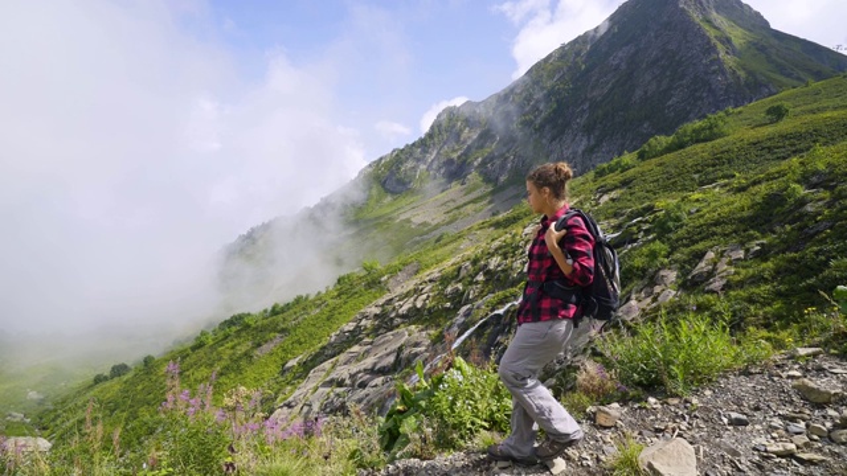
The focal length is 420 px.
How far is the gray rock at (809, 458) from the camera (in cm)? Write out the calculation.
Endpoints: (794, 455), (828, 460)
Actual size ~ 32.0 cm
Size in pixels = sqrt((828 - 794)**2 + (460 - 455)**2) = 34 px
Distance = focal length * actual size / size in pixels = 420 * 32.0 / 34 = 395.3 cm
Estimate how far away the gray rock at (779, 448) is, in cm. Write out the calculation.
Endpoints: (764, 449), (797, 449)
Actual size ~ 31.8 cm
Size in pixels = 797 - 764 = 33 px
Distance = focal length * actual size / size in pixels = 420 * 31.8 / 33 = 404.7 cm
